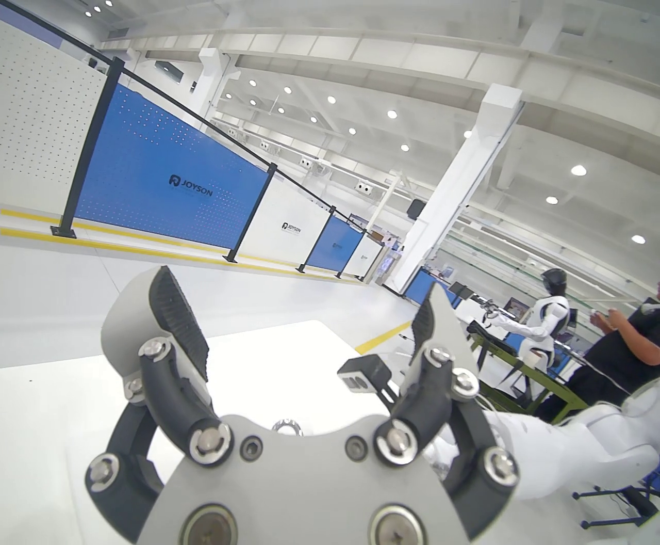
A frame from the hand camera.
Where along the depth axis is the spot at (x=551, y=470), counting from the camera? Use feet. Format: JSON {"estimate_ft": 1.2}
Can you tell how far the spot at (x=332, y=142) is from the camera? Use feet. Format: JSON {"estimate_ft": 27.3}
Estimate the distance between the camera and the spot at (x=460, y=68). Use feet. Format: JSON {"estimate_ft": 14.2}
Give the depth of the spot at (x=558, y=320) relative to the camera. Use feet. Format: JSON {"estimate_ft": 6.5}
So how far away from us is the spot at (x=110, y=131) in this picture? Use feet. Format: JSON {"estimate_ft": 5.2}
